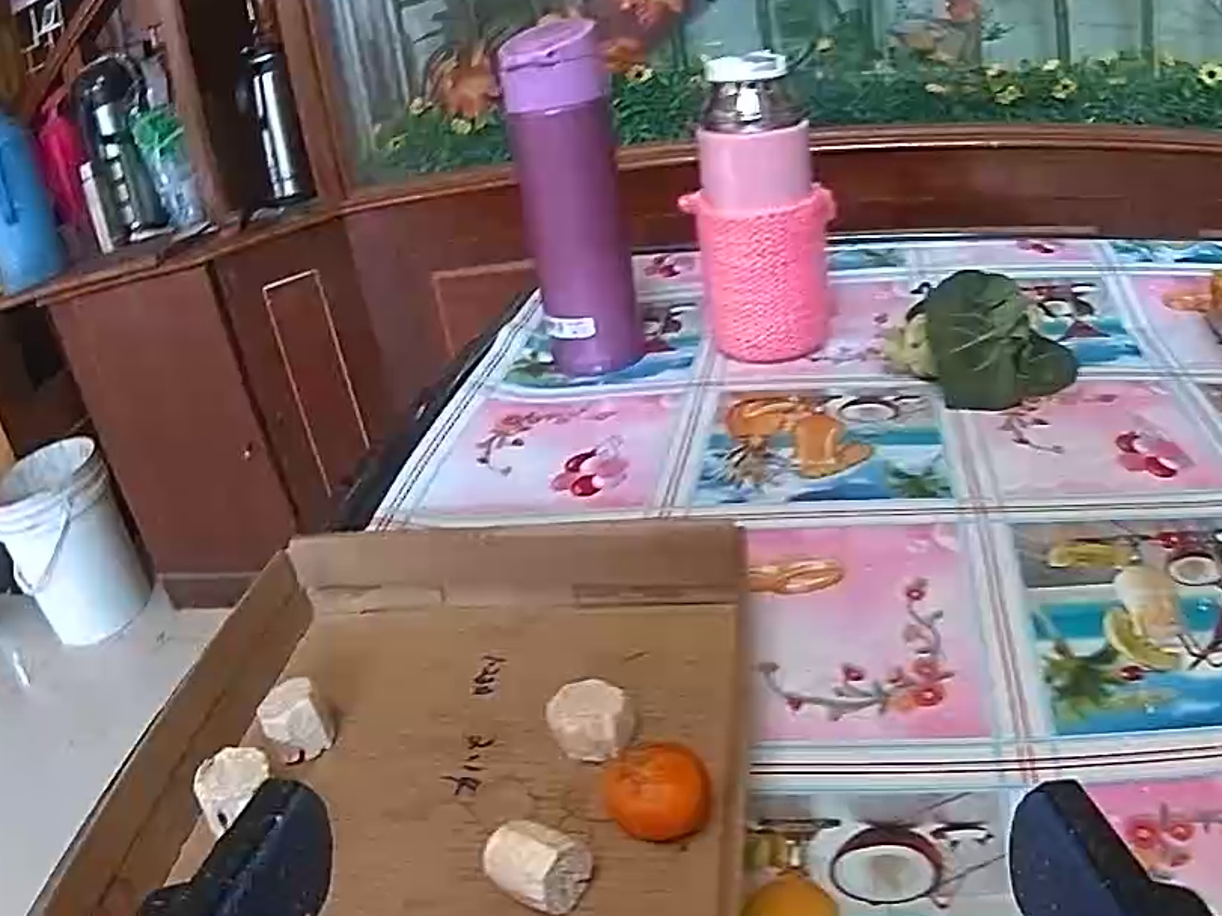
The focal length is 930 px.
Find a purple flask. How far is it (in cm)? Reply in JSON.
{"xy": [568, 202], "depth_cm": 53.9}
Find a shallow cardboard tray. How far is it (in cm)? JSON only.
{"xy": [437, 873], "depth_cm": 27.3}
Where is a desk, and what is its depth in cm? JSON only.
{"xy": [1206, 571], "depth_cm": 34.8}
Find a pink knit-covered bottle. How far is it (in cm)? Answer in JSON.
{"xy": [761, 217], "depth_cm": 51.9}
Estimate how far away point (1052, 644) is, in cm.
33.1
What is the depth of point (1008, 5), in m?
1.22
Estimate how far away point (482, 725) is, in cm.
32.9
